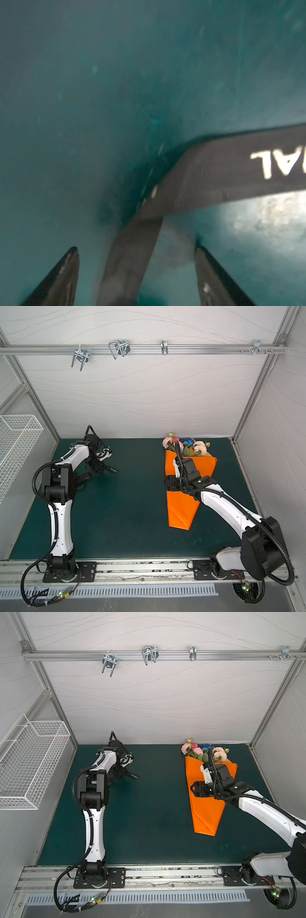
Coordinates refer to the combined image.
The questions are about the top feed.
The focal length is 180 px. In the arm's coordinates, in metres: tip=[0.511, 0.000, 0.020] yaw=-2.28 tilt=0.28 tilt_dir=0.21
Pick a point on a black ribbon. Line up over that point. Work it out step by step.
Black ribbon: pixel (245, 170)
Where the gripper would land: (141, 244)
Gap right in the image: about 0.048 m
Gap up in the image: about 0.047 m
Image right, in the arm's axes = (cos(yaw), sin(yaw)) = (cos(-2.28), sin(-2.28)) = (-0.651, -0.759)
Image up, in the arm's axes = (-sin(yaw), cos(yaw)) = (0.759, -0.651)
Move = gap right * image right + gap up * image up = 0.048 * (-0.651, -0.759) + 0.047 * (0.759, -0.651) = (0.004, -0.067) m
New position = tip + move = (0.511, 0.000) + (0.004, -0.067) = (0.515, -0.067) m
Length of the move = sqrt(0.004^2 + (-0.067)^2) = 0.067 m
Lined up before moving (within 0.02 m)? 0.067 >= 0.02, so no
